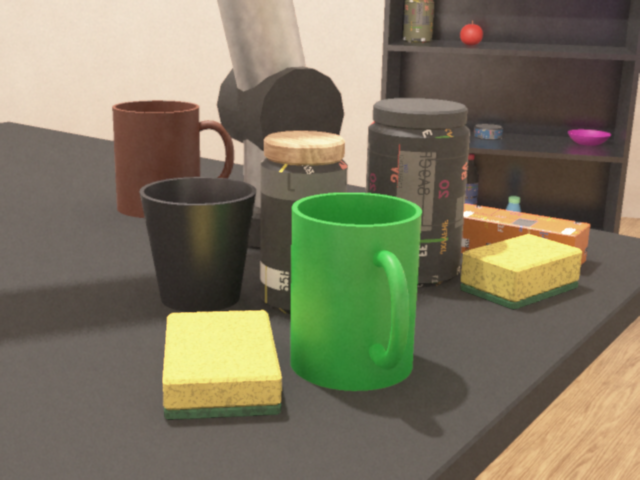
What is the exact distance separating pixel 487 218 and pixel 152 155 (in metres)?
0.34

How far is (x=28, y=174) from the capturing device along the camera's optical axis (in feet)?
3.54

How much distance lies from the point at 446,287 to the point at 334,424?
0.25 m

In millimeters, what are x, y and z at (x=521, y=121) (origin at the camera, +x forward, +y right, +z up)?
(2686, 626, 368)

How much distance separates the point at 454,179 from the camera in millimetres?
696

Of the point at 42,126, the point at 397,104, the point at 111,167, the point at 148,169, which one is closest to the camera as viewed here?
the point at 397,104

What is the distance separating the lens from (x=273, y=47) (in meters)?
0.76

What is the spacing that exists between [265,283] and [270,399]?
0.548ft

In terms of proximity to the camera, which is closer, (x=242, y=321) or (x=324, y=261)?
(x=324, y=261)

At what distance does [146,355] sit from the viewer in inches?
22.85

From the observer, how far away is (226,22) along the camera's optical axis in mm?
768

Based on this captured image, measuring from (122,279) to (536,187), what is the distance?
2.19m

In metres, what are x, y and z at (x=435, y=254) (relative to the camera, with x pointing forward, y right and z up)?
(0.707, 0.094, -0.012)

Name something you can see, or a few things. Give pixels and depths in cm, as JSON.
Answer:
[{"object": "sponge", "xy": [520, 271], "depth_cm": 66.6}, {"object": "mug", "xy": [354, 289], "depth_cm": 51.8}]

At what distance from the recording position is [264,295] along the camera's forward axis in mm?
661

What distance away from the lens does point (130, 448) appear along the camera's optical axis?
46.7 cm

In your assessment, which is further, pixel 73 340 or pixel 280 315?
pixel 280 315

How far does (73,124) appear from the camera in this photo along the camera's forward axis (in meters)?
4.45
